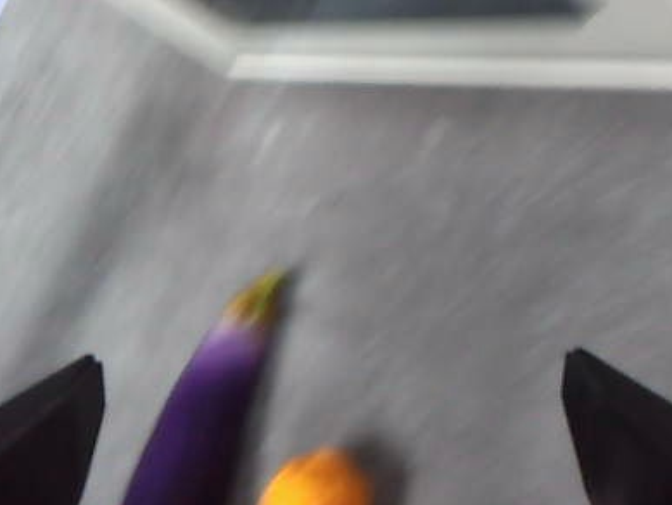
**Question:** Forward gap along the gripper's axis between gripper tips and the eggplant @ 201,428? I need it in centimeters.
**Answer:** 21.9

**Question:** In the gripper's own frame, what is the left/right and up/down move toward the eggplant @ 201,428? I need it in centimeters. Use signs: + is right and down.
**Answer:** -6.7, 18.2

